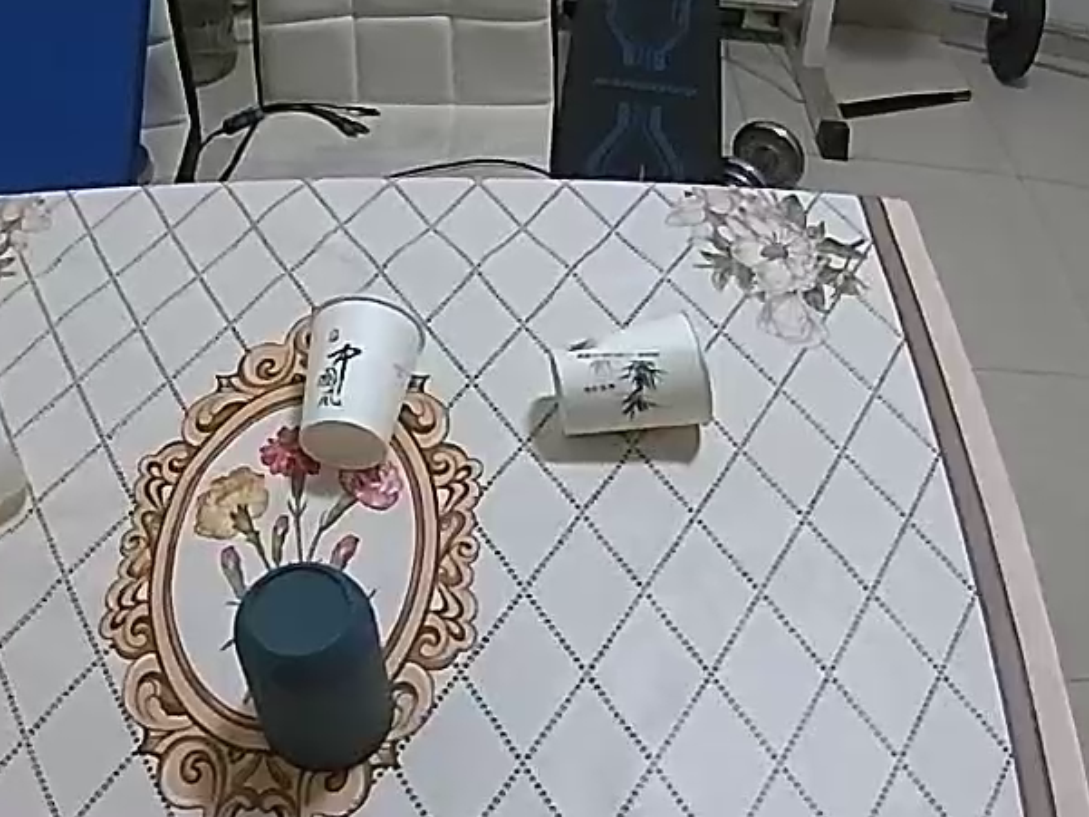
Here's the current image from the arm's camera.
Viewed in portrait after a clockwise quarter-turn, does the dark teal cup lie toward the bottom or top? top
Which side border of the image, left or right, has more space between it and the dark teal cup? right
